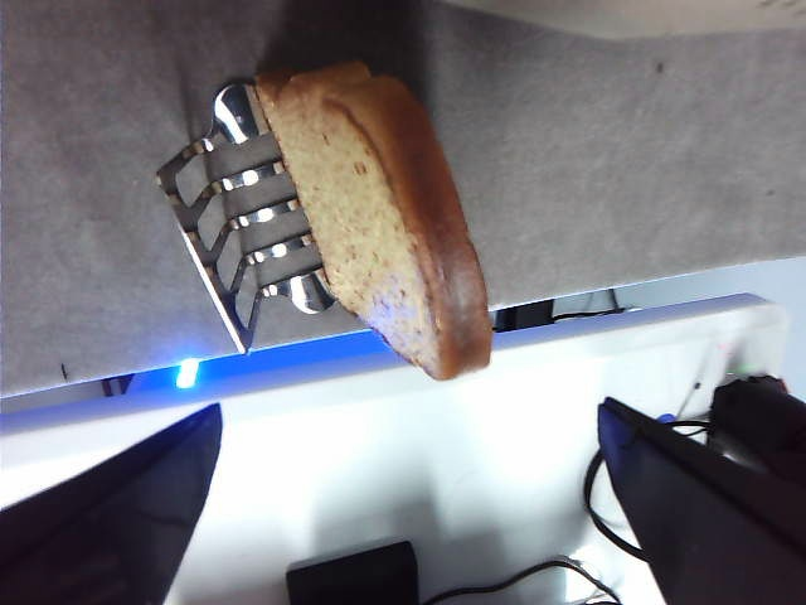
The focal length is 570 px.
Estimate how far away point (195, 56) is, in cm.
24.7
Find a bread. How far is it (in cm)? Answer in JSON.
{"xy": [362, 151], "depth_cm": 16.2}
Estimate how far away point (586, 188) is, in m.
0.33
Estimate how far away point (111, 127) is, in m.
0.25
